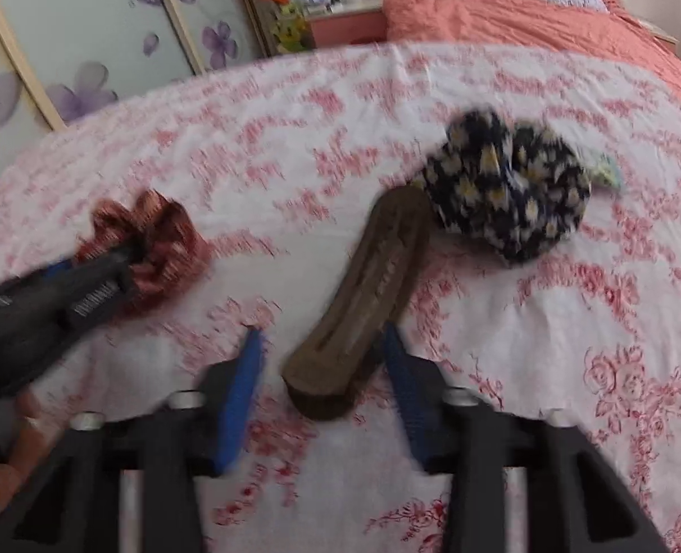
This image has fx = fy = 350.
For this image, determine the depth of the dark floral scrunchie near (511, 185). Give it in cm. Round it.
Around 12 centimeters.
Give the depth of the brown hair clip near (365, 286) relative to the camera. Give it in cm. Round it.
Around 14 centimeters.
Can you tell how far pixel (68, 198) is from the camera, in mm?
Around 265 millimeters.
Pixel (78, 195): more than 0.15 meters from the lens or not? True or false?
True.
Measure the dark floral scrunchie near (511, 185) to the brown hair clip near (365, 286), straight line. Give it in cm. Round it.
Around 7 centimeters.
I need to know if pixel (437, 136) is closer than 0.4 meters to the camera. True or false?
True.
